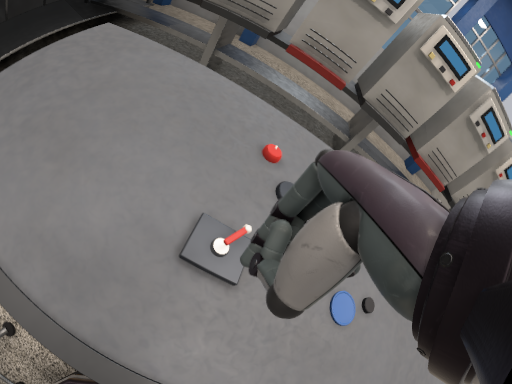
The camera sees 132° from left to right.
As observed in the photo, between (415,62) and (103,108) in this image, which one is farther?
(415,62)

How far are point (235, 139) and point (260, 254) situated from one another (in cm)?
60.7

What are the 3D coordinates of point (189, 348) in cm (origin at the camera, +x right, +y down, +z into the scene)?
(-13.0, 30.6, 34.6)

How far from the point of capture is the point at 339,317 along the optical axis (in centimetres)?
53.0

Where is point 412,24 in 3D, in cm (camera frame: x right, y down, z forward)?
(149.0, -159.5, 130.2)

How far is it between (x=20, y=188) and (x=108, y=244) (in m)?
0.28

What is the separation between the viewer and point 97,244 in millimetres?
362

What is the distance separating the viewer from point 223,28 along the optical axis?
1.79 meters

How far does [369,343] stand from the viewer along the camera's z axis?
20.94 inches

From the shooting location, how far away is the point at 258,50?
11.252ft

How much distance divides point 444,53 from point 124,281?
2.28 meters

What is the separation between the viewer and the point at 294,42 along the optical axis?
154.0 cm

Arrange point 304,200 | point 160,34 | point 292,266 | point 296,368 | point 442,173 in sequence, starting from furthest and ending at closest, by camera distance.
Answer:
1. point 160,34
2. point 442,173
3. point 296,368
4. point 304,200
5. point 292,266

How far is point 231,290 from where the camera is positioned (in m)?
0.45

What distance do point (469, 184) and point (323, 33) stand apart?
2362 millimetres

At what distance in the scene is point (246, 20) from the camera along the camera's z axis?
1.44 metres

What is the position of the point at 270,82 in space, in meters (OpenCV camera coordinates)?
(0.154, -1.164, 2.162)

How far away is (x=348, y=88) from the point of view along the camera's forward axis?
1883 mm

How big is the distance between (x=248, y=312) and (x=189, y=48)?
10.053 ft

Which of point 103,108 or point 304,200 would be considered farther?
point 103,108

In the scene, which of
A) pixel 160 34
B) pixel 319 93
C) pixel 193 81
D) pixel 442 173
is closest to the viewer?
pixel 193 81

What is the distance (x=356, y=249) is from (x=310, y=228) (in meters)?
0.02
